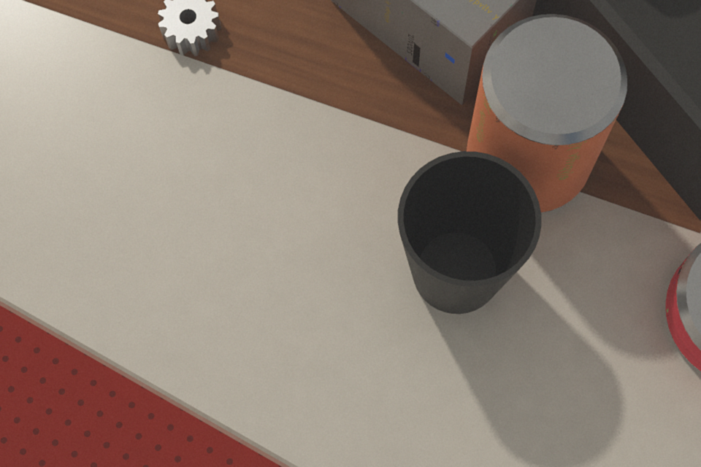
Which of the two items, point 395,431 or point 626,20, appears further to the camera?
point 626,20

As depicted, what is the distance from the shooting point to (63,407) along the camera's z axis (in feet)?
4.54

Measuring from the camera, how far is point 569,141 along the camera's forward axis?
1.958ft

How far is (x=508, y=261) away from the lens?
2.134 feet

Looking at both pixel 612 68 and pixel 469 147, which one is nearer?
pixel 612 68

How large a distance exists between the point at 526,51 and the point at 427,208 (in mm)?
100

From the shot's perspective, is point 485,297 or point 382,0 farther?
point 382,0

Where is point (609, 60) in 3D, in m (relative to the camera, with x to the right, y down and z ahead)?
(0.132, -0.089, 0.608)

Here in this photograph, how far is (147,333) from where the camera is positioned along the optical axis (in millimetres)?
678

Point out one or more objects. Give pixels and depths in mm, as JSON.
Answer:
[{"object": "can", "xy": [549, 102], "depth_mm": 600}, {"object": "gear", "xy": [191, 32], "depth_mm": 721}]

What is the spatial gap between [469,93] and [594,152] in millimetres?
111

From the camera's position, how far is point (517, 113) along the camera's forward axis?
0.60 metres

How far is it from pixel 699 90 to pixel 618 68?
135 millimetres

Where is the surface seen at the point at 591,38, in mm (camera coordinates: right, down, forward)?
(124, -100, 612)

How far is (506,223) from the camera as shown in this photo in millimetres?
648

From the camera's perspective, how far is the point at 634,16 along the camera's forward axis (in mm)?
736

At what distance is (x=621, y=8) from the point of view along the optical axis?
0.74 m

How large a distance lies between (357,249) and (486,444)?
13.4 centimetres
